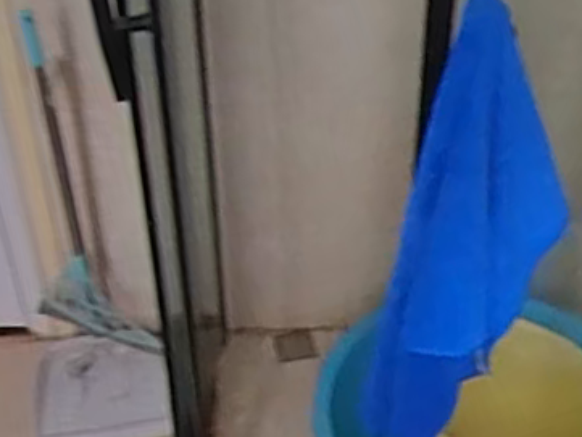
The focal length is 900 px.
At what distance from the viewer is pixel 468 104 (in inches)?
24.02

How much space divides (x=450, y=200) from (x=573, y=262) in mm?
1299

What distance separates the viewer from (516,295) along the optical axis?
706mm

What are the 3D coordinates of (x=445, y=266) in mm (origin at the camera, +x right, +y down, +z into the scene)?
(119, 37, 693)

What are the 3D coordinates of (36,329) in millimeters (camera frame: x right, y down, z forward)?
(-558, 242, 2032)

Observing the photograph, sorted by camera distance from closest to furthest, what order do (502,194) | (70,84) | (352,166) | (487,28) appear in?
1. (487,28)
2. (502,194)
3. (70,84)
4. (352,166)

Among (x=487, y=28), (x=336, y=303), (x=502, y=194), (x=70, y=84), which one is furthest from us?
(x=336, y=303)

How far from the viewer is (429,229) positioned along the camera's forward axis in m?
0.686

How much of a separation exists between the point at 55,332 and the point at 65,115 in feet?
1.777

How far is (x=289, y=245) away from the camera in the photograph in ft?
6.714

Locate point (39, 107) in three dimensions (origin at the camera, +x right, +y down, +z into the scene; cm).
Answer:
(-47.2, -21.0, 170.7)

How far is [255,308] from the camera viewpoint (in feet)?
7.093

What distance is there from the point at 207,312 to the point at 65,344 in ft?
1.193

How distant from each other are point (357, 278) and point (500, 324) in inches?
53.37

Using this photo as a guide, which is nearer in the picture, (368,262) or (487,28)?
(487,28)

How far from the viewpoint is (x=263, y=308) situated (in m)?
2.165

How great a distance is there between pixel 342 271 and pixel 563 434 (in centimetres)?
59.7

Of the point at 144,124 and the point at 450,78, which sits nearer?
the point at 450,78

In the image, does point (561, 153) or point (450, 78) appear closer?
point (450, 78)

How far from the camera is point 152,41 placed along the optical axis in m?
1.407

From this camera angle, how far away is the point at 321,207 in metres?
1.956

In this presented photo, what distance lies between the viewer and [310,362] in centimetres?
199.7

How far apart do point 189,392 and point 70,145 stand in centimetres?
55.1
